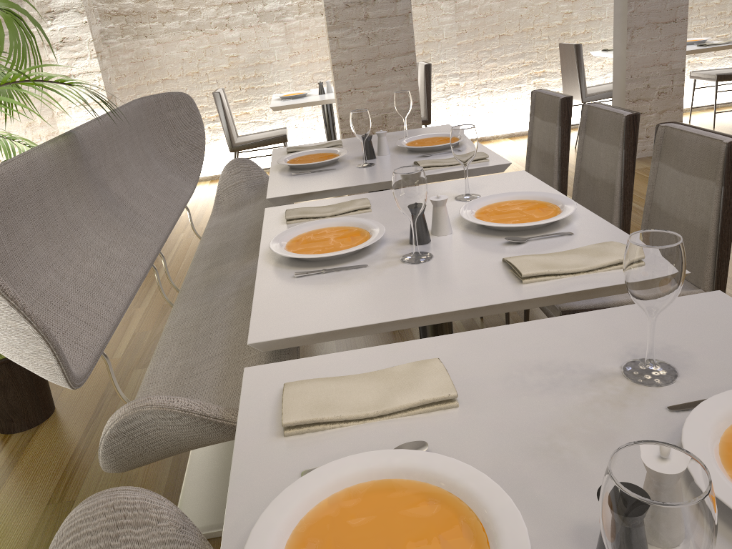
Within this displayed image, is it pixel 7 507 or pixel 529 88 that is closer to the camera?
pixel 7 507

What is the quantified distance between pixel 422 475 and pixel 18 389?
2122 millimetres

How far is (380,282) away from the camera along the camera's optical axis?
148 centimetres

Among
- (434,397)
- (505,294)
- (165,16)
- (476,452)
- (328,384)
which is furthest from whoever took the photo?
(165,16)

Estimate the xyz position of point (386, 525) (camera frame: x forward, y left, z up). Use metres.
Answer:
(0.75, -0.02, -0.33)

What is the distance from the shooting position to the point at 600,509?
0.51m

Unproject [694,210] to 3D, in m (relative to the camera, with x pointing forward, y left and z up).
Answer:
(1.91, -0.99, 0.11)

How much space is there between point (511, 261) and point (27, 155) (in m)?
1.37

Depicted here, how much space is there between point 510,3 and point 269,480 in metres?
6.05

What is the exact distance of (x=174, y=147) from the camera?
3.35 m

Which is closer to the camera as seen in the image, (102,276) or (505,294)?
(505,294)

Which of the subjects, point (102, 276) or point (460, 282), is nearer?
point (460, 282)

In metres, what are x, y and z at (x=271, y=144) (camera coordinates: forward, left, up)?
(5.42, 0.80, 0.89)

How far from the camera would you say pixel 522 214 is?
1760 mm

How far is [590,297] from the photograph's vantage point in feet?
4.43

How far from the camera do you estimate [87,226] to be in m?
2.11

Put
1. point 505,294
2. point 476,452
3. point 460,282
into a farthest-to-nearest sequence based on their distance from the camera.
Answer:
point 460,282 → point 505,294 → point 476,452

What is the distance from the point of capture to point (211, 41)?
5.89 meters

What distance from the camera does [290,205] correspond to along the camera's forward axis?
221cm

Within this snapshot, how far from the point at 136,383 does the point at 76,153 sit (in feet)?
3.45

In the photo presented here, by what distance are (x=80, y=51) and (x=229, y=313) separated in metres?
3.21

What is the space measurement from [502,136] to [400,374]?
19.0 feet

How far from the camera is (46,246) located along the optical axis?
5.92 ft
